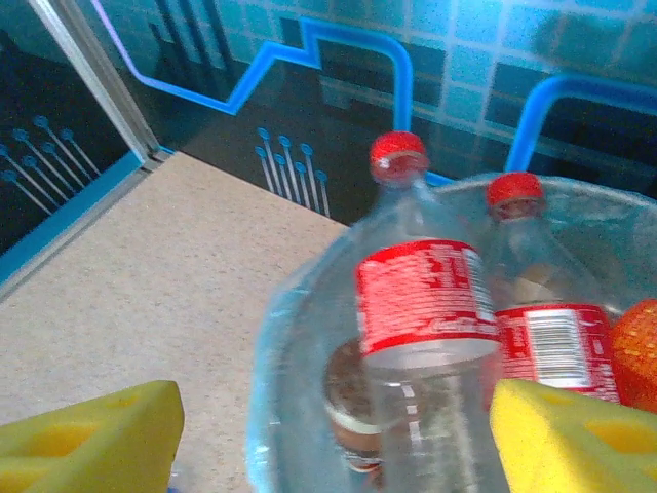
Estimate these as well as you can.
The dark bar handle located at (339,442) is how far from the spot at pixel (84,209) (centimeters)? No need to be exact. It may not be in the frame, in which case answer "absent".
absent

